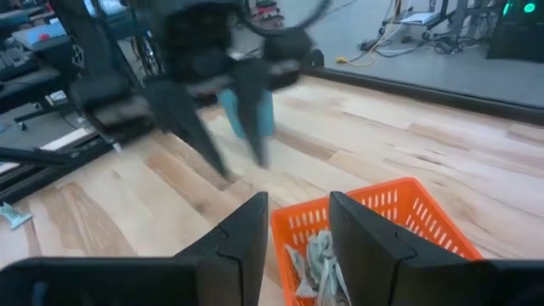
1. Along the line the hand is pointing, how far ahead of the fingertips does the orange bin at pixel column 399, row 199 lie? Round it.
0.16 meters
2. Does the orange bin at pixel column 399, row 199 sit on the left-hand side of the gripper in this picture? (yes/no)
No
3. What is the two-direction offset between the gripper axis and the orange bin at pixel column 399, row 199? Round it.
Right: 0.12 meters / down: 0.09 meters
